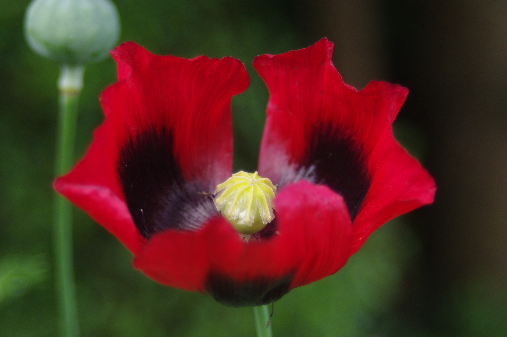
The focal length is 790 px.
Between the red petal at [256, 260] and the crimson petal curve at [338, 138], the nearer to the camera turns out to be the red petal.
The camera depth at the stigma disc on seed pod at [246, 201] is 21.6 cm.
The stigma disc on seed pod at [246, 201] measures 1.7 cm across.
